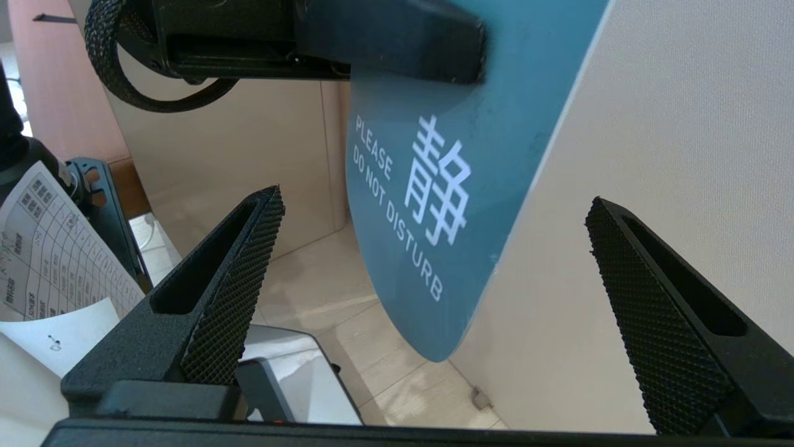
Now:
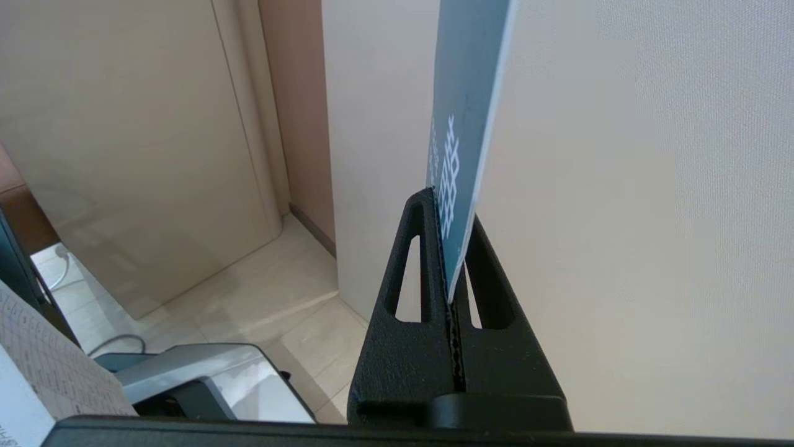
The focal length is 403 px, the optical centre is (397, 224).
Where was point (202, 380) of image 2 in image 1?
[259, 361]
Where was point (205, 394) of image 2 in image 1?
[260, 376]
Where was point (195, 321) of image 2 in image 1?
[257, 300]
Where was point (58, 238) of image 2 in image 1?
[150, 209]
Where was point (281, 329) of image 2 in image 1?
[335, 321]
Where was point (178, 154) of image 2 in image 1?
[262, 142]
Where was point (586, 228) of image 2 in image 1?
hidden
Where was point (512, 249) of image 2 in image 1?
[590, 284]
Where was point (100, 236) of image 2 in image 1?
[185, 210]
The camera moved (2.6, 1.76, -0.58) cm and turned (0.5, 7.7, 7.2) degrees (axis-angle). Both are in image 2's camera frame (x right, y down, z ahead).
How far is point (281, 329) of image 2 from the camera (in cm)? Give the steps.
Match in image 1: (335, 321)
Lens distortion: small
With the camera's turn undone = (335, 321) rotated by (-0.5, -7.7, -7.2) degrees = (291, 338)
Shift in x = 291 − 281 = 10 px
Pixels from centre = 291 − 397 = -106 px
Depth = (focal length × move right − pixels from centre × move ahead) ÷ shift = (403 × 2.6 − (-106) × (-0.58)) ÷ 10 = (1047.8 − 61.48) ÷ 10 = 986.32 ÷ 10 = 98.6 cm
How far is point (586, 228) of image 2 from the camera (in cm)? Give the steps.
Match in image 1: hidden, so can't triangulate
Depth ≈ 40.1 cm
